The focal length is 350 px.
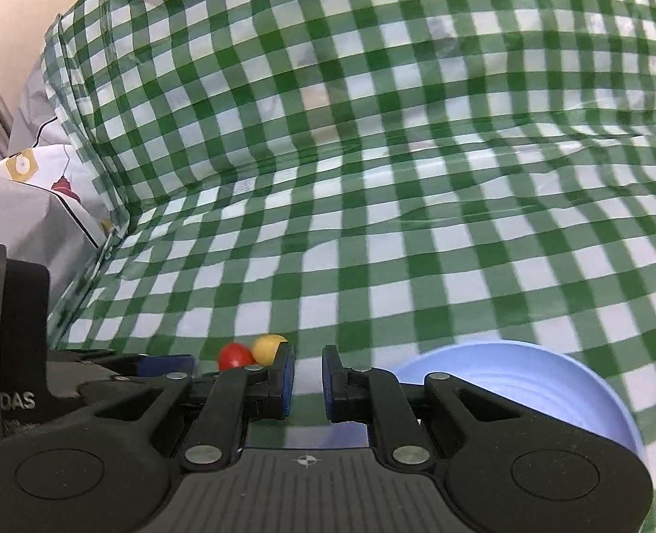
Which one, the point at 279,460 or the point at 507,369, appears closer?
the point at 279,460

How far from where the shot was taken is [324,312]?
297mm

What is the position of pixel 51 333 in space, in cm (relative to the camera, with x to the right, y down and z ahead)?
(-34.7, 8.5, 33.7)

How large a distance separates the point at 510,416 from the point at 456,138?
430 millimetres

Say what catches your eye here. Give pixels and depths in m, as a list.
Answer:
- grey bag (28, 209): 0.347 m

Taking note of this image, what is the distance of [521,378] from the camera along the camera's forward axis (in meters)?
0.20

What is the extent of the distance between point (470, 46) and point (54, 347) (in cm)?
66.1

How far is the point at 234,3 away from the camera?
14.17 inches

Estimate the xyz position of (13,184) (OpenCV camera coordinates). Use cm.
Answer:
(-45.1, -12.2, 34.4)

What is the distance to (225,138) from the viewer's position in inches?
18.50

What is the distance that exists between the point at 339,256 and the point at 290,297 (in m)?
0.06

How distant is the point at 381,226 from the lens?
0.35 meters

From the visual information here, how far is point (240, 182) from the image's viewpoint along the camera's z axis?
49.8cm

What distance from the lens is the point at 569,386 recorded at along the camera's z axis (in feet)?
0.57

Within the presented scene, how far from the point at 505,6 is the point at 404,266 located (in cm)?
38.4

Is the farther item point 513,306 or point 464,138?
point 464,138

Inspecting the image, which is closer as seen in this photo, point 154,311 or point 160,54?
point 154,311

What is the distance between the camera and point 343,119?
448mm
